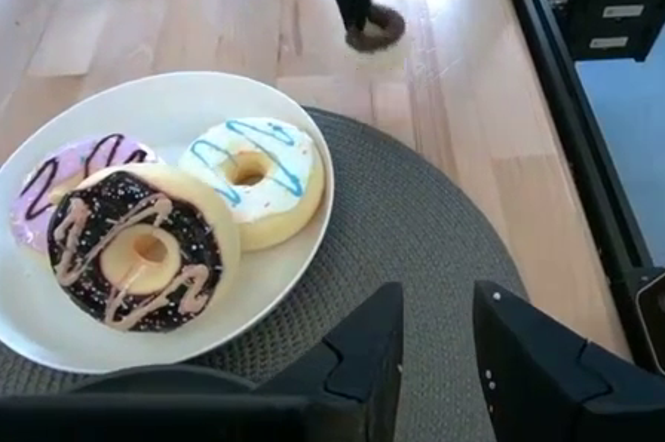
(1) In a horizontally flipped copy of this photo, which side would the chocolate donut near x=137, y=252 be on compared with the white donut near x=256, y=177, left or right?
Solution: Right.
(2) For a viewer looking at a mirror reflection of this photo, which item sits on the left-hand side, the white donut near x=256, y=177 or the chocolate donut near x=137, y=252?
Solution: The white donut.
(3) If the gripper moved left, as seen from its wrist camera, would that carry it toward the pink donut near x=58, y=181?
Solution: Yes.
